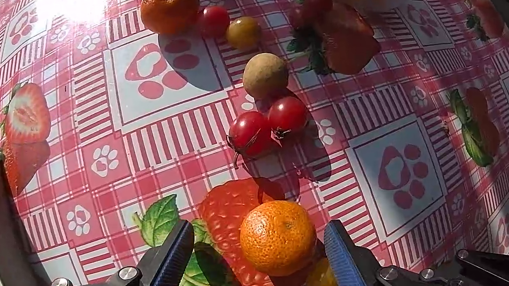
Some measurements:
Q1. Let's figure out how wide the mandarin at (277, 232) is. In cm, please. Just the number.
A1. 3.4

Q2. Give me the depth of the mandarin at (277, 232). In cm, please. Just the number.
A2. 10.5

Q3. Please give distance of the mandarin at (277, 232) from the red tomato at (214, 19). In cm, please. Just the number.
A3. 12.5

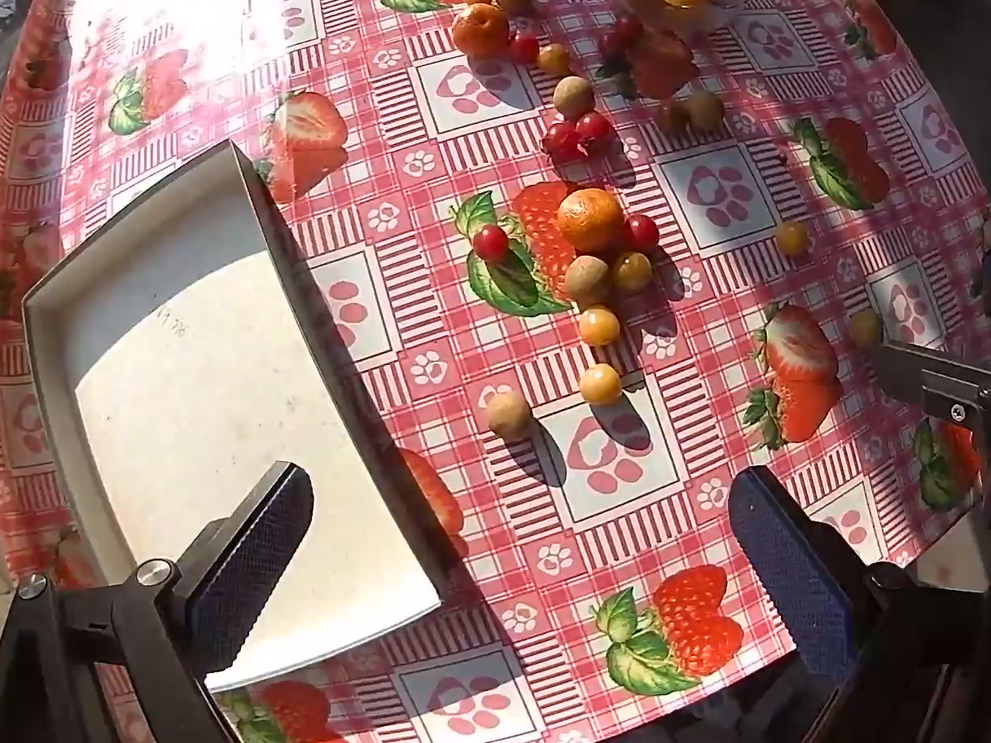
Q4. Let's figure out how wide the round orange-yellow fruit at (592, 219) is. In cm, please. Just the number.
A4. 3.7

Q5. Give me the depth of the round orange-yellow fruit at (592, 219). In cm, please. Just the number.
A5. 25.7

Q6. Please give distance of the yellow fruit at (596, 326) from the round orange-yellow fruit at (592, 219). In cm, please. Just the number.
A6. 5.6

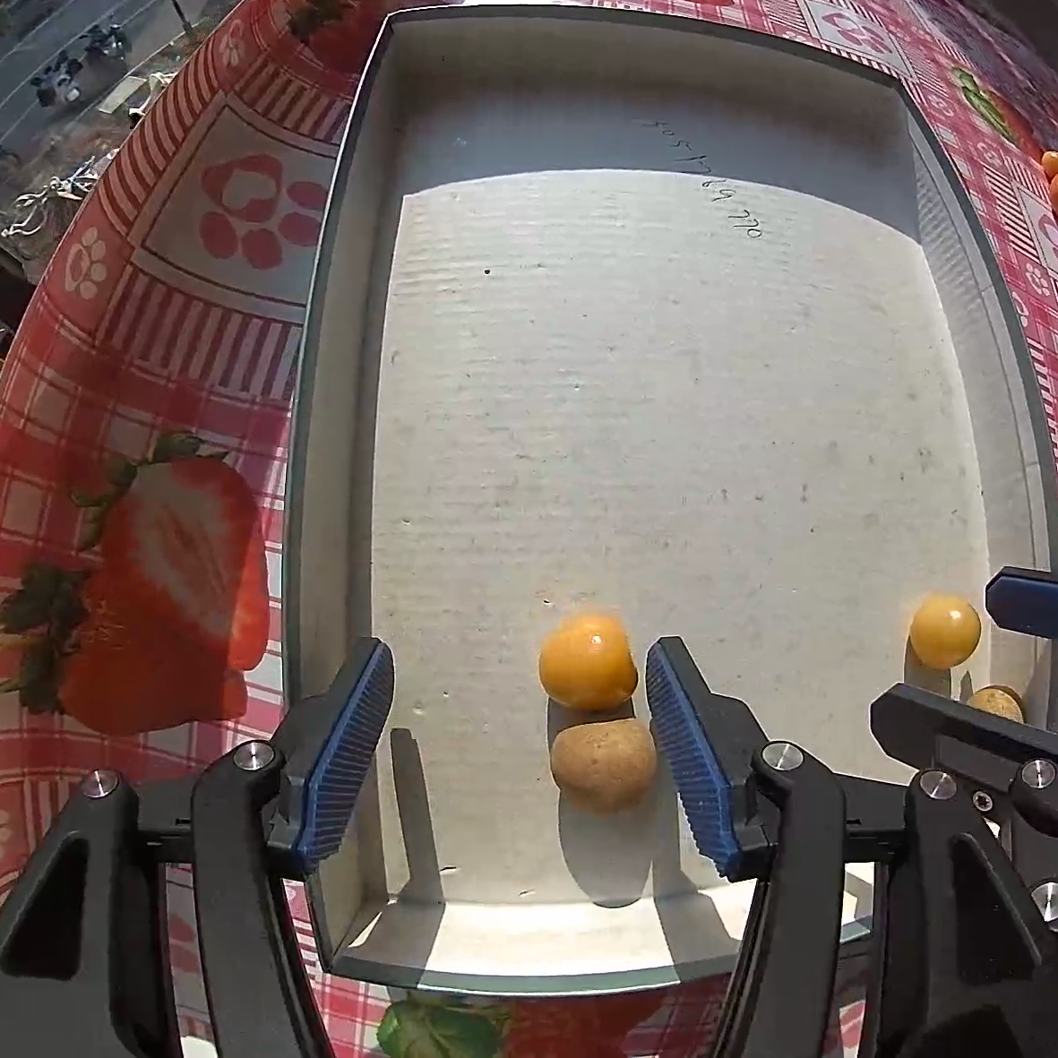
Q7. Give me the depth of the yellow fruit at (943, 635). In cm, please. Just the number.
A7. 11.7

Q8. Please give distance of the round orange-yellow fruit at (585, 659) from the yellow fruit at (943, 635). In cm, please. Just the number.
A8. 10.3

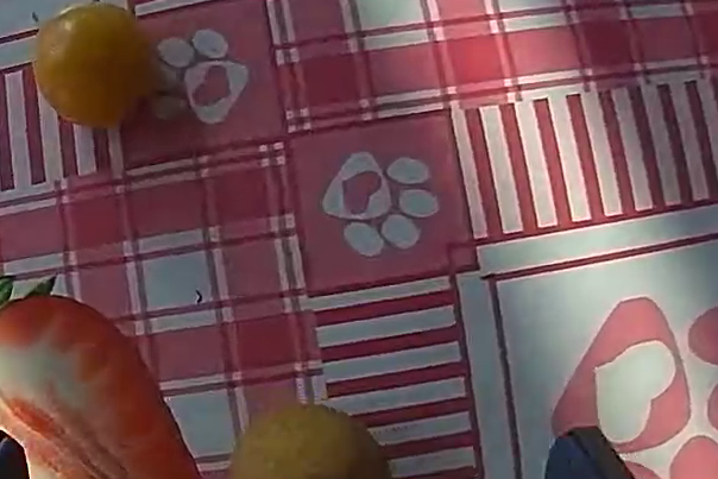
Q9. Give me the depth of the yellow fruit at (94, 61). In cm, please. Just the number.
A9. 11.6

